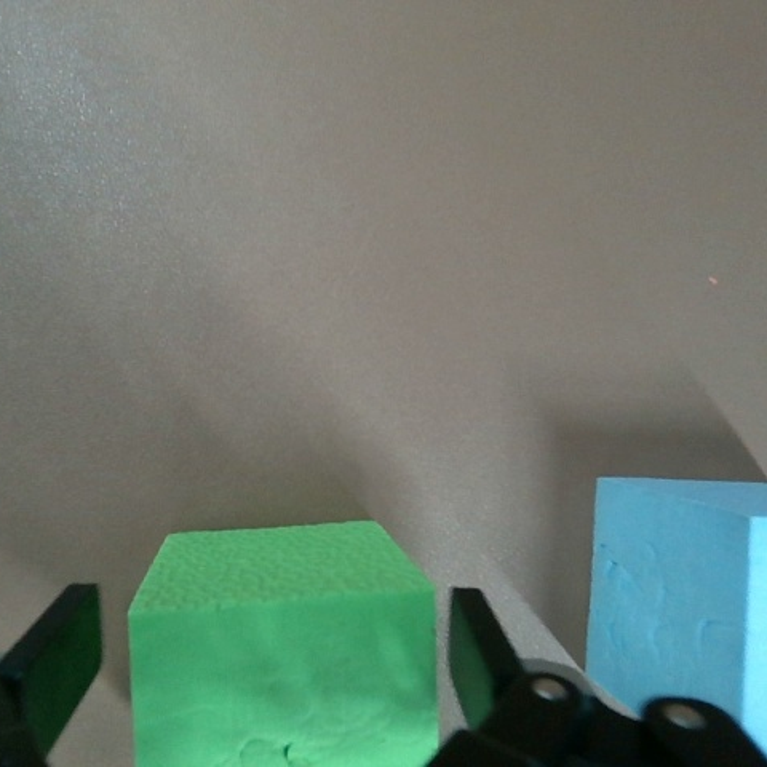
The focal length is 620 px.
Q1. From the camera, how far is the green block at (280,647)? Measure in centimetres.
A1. 11.5 cm

